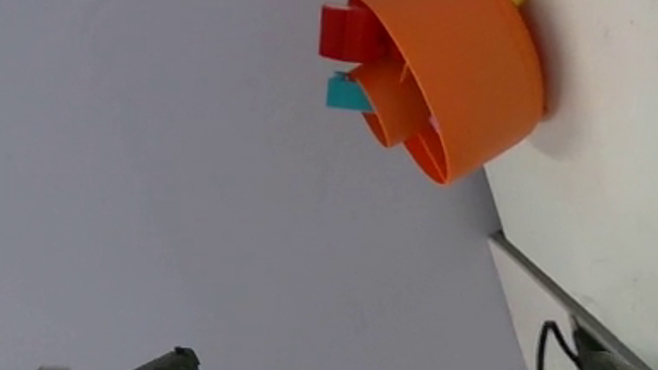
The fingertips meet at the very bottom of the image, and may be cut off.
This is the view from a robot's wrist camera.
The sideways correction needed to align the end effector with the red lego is 1.5 inches to the left.
